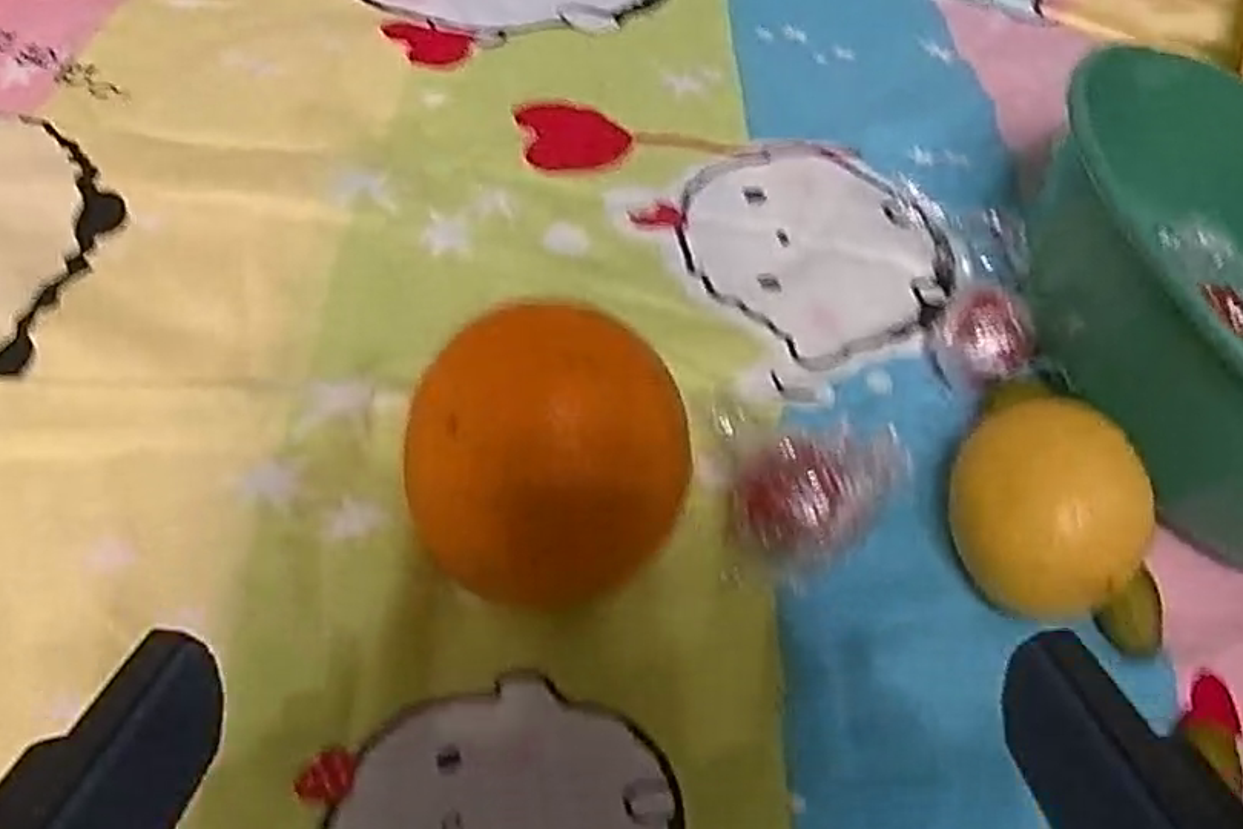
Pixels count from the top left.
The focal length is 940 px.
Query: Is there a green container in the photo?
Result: Yes, a green container is at the right side of the photo.
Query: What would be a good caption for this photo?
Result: Gripper above fruit on a colorful cartoon cloth
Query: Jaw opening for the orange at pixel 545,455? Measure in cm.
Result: 5.8
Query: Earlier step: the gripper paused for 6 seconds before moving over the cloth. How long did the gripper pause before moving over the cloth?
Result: 6 seconds
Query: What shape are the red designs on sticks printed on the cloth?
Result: They are heart-shaped.
